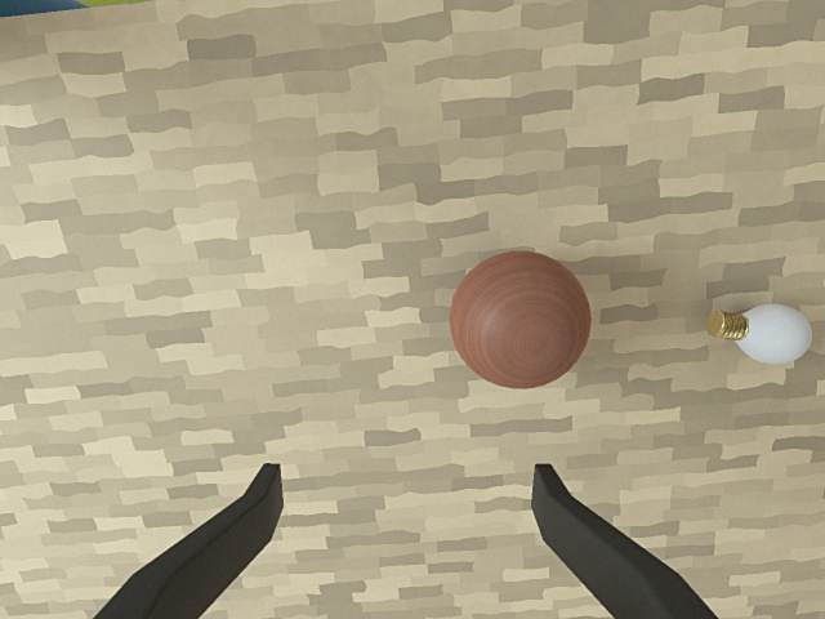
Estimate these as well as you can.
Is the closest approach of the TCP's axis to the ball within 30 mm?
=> No.
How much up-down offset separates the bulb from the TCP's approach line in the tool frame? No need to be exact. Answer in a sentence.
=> Offset is 33 mm up.
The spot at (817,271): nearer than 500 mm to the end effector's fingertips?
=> Yes.
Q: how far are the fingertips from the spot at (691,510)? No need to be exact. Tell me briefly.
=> roughly 230 mm
